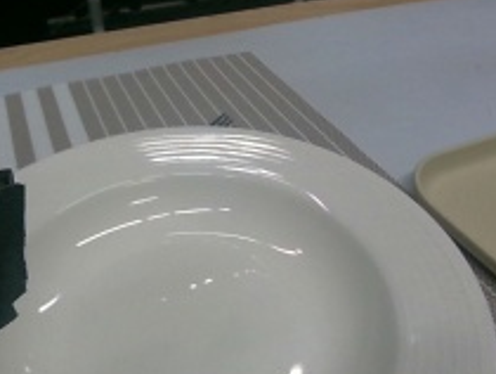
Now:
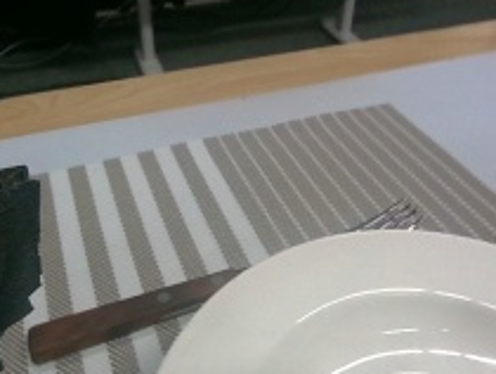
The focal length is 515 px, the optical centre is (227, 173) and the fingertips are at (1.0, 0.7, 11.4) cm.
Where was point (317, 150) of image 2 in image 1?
[170, 88]
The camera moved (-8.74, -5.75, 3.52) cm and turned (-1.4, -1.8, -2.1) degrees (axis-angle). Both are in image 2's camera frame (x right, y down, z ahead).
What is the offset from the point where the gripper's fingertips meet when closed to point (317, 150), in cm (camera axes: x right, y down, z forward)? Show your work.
Match in image 1: (170, 88)
Lens distortion: small
With the camera's turn undone = (170, 88) rotated by (1.4, 1.8, 2.1) degrees = (189, 74)
Parallax in x = 189 - 317 = -128 px
Pixels from centre = 189 - 227 = -38 px
Depth = (focal length × move right - pixels from centre × move ahead) / parallax = (515 × (-8.74) - (-38) × 3.52) / (-128) = (-4501.1 - (-133.76)) / (-128) = -4367.34 / (-128) = 34.1 cm
Right of the camera = (x - centre x) × depth / focal length = (317 - 227) × 34.1 / 515 = 6.0 cm
Down from the camera = (y - centre y) × depth / focal length = (150 - 173) × 34.1 / 515 = -1.5 cm
Offset = (right, down, depth) - fingertips = (6.0, -1.5, 34.1) - (1.0, 0.7, 11.4) = (5.0, -2.2, 22.7) cm
If I closed now, would that point be between the fingertips? no
